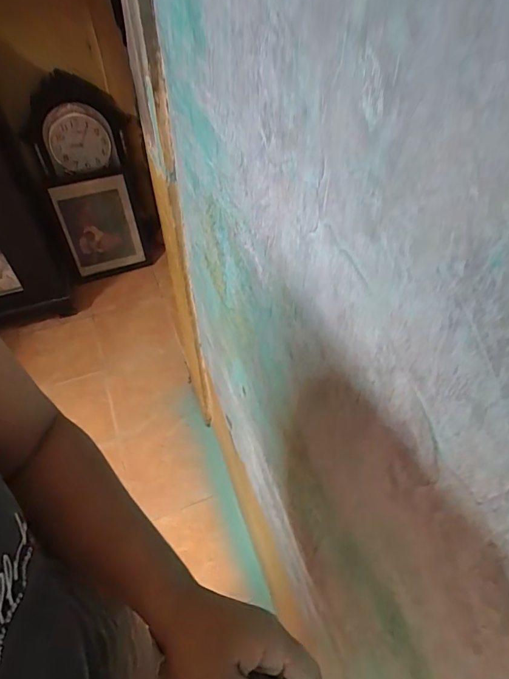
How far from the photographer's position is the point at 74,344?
5.353ft

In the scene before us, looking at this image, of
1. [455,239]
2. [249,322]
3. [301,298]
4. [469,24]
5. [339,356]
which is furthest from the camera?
[249,322]

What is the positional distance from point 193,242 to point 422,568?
59.9 centimetres

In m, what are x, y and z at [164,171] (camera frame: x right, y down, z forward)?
(-0.154, -0.288, 0.701)

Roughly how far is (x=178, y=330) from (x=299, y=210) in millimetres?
1432

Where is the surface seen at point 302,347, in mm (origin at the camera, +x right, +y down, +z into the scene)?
(41, 7, 349)

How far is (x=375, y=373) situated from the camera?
24.5 cm

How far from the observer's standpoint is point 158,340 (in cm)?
166.1

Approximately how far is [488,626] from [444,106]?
0.239 m

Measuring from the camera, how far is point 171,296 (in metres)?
1.844

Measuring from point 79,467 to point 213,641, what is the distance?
0.591 ft

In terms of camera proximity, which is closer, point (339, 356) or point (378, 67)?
point (378, 67)

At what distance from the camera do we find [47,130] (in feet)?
5.198

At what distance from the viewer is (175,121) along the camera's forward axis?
592 mm

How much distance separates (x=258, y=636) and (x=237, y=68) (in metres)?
0.433

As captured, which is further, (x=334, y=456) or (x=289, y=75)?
(x=334, y=456)

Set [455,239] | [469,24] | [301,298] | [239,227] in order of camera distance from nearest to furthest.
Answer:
[469,24] → [455,239] → [301,298] → [239,227]

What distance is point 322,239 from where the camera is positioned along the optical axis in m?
0.259

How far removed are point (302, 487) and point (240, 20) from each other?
1.494 feet

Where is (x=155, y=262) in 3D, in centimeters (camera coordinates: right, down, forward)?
(-46.1, -35.6, 190.2)

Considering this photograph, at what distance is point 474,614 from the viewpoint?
0.703ft

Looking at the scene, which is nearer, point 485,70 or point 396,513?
point 485,70

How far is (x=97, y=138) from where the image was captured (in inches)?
63.47
